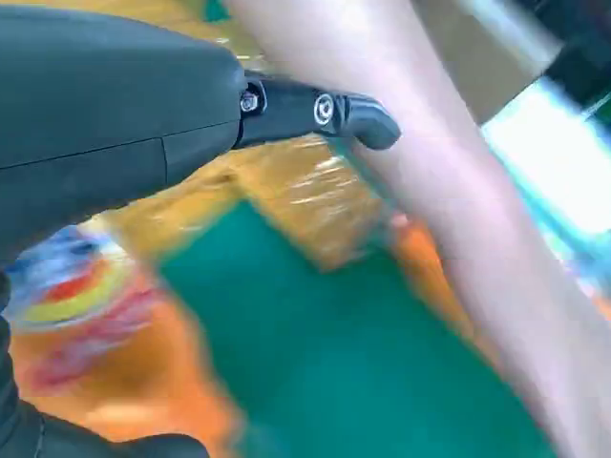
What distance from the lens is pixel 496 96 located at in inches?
25.18

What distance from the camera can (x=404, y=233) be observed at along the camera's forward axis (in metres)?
0.438

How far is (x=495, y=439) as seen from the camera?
35.6 centimetres

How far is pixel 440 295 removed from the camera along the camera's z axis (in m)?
0.424

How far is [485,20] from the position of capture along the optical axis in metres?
0.601

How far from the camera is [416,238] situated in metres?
0.434

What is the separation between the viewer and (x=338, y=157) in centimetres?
45.4

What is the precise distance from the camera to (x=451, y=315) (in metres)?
0.417
